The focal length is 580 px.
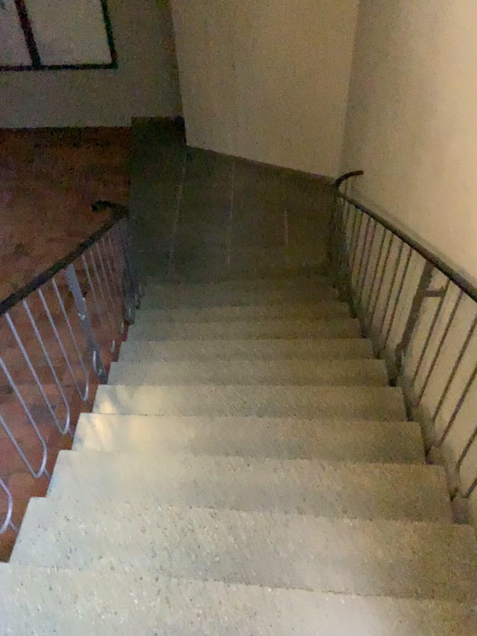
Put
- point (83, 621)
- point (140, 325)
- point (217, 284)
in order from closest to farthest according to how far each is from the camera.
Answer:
point (83, 621), point (140, 325), point (217, 284)

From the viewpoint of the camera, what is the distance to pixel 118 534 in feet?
6.82

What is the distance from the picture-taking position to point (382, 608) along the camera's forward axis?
175 cm

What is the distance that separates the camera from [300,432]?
9.02ft

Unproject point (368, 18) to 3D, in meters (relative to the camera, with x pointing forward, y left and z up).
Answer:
(4.53, -1.01, 2.32)

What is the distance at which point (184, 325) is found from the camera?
13.7 feet

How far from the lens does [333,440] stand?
2.68 metres

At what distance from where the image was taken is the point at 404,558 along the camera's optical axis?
6.49ft

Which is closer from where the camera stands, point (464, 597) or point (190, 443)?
point (464, 597)

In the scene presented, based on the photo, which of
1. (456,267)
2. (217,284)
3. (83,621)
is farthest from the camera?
(217,284)

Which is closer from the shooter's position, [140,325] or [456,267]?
[456,267]

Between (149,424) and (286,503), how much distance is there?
904 mm

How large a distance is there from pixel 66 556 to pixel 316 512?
0.91 meters

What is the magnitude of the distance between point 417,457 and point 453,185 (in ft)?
3.96

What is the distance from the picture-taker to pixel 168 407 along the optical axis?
303 cm

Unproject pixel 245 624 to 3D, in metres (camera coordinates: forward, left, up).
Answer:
(1.72, -0.02, -0.90)

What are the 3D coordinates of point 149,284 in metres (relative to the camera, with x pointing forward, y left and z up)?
(4.94, 0.76, 0.28)

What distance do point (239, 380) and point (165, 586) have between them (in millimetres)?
1597

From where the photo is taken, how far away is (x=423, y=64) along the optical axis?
9.95 feet

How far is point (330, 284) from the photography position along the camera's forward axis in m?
4.83

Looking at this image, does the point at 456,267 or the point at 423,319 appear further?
the point at 423,319

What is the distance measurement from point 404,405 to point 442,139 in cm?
132

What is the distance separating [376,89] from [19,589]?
3.85 metres
